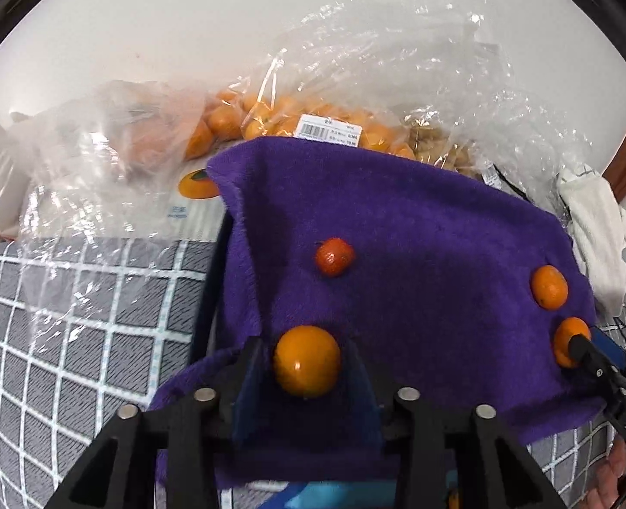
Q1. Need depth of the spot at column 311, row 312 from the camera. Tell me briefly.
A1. That's 0.149 m.

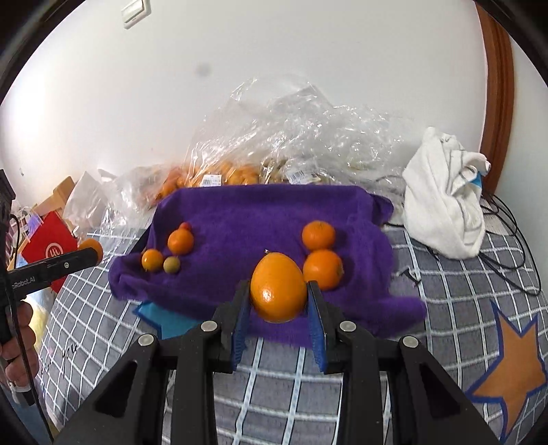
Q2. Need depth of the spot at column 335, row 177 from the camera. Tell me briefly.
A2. That's 0.317 m.

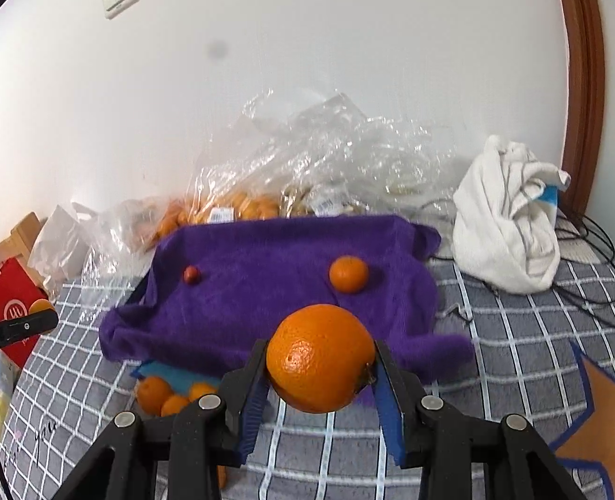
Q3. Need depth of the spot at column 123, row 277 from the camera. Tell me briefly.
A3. That's 0.410 m.

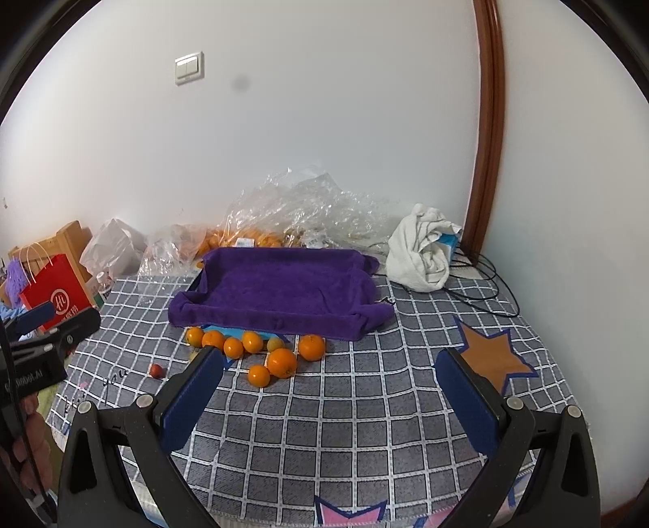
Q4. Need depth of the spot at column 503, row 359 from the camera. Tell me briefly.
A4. That's 0.324 m.

